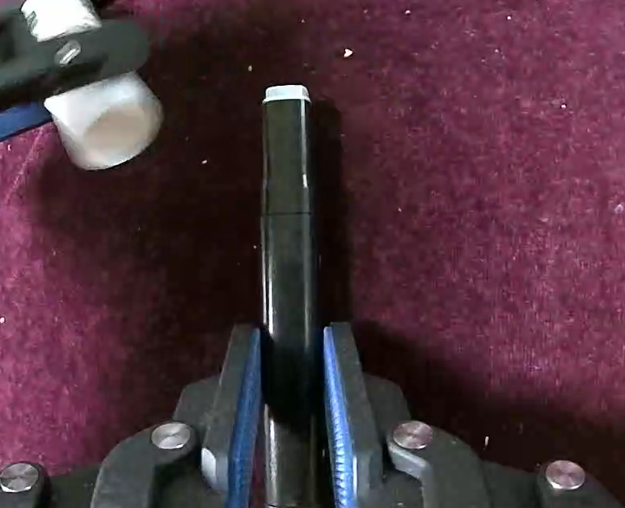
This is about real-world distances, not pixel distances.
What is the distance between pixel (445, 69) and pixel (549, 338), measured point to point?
roughly 0.073 m
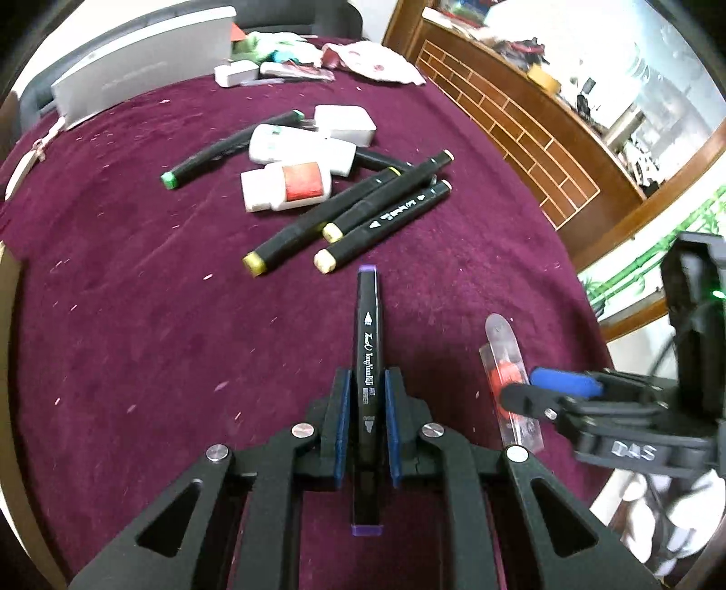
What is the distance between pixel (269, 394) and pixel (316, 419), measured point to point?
roughly 0.063 m
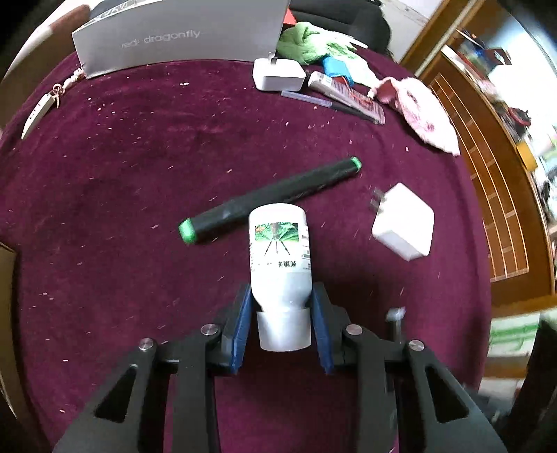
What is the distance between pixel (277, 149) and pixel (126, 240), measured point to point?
roughly 0.125 m
